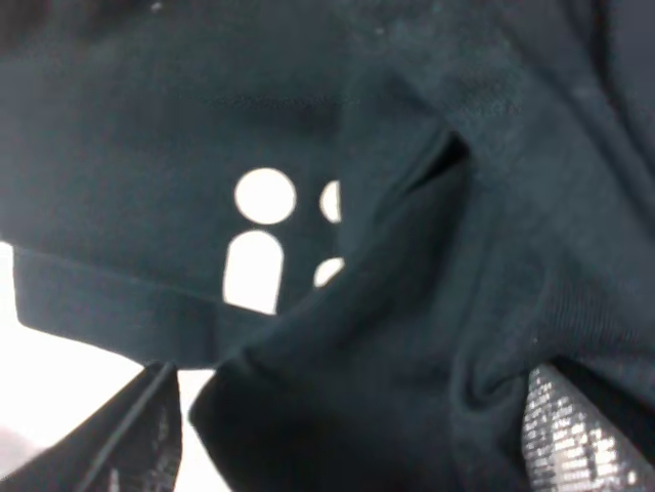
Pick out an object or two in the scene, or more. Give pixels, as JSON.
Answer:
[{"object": "white logo", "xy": [257, 231]}]

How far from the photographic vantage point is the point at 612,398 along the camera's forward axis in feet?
0.331

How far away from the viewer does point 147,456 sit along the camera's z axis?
10.5 centimetres

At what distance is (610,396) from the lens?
10.1 centimetres

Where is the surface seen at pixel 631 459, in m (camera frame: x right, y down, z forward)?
(0.041, 0.029, 0.085)

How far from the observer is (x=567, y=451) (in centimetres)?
10.3

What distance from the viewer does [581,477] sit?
99 mm

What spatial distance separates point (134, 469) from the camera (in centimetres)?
9.9

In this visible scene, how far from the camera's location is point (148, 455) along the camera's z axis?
105mm

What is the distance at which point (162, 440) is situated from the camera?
0.367ft

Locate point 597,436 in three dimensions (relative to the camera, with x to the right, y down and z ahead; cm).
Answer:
(4.0, 2.8, 9.4)
